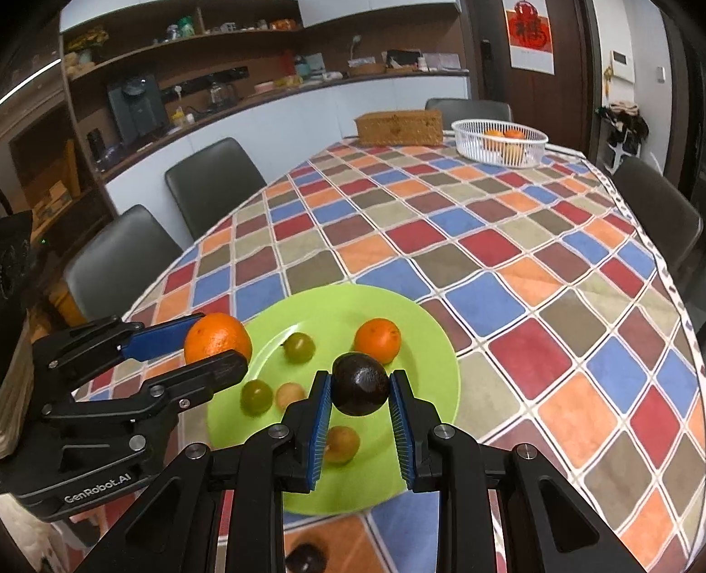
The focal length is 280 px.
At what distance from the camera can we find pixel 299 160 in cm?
146.9

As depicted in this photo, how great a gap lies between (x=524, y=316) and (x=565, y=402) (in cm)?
10.0

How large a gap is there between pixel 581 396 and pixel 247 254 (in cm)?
47.9

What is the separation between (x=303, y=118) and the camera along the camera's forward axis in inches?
55.81

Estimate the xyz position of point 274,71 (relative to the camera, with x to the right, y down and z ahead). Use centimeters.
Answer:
(-58.9, -160.9, 156.6)

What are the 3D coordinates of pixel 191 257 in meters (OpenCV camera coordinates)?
(-0.315, -0.061, 0.481)

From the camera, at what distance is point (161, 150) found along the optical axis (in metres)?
0.769

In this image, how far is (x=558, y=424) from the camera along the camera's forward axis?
0.160 meters

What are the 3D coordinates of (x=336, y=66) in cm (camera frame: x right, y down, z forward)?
(-13.7, -170.0, 166.0)

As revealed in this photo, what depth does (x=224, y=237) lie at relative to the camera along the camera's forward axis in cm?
50.6

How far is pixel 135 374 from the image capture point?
28.3 centimetres

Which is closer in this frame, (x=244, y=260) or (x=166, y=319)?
(x=166, y=319)

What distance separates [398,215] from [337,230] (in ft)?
0.328

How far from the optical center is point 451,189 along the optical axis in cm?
47.8

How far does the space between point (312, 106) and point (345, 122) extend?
1.139 ft

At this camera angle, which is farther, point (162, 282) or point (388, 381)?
point (162, 282)

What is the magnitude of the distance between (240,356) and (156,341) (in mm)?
59

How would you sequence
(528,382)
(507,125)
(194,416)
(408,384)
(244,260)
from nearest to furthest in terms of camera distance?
(408,384) < (528,382) < (194,416) < (244,260) < (507,125)

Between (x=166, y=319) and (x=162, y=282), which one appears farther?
(x=162, y=282)

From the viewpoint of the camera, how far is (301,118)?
1.397 meters

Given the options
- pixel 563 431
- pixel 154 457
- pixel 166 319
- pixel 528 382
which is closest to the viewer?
pixel 154 457

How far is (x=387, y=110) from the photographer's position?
157.5cm

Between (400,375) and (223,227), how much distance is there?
0.553 m
